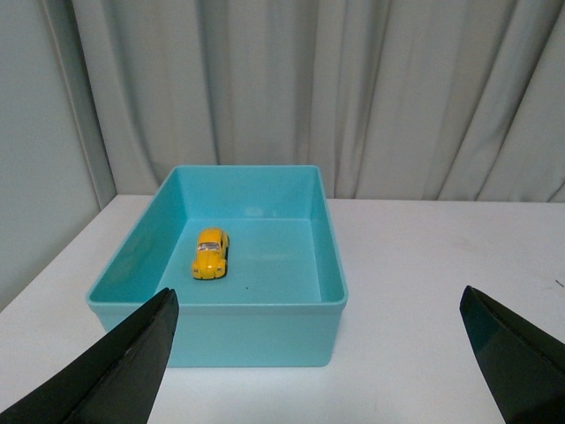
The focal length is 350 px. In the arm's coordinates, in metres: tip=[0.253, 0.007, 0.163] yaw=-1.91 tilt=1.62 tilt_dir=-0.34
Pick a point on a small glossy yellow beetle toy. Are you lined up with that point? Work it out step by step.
Small glossy yellow beetle toy: at (210, 253)
Where the gripper would land if lowered straight down: below the picture
Error right in the picture: about -0.101 m
Error up in the picture: about 0.320 m
Picture right, in the arm's axes = (cos(yaw), sin(yaw)) = (cos(-1.91), sin(-1.91)) = (-0.333, -0.943)
Picture up, in the arm's axes = (-sin(yaw), cos(yaw)) = (0.943, -0.333)
Move = error right * picture right + error up * picture up = -0.101 * (-0.333, -0.943) + 0.320 * (0.943, -0.333) = (0.335, -0.011) m
Target = tip + move = (0.253, 0.007) + (0.335, -0.011) = (0.588, -0.004) m
Length of the move = sqrt(0.335^2 + (-0.011)^2) = 0.335 m
Lined up (within 0.02 m)? 0.335 >= 0.02, so no
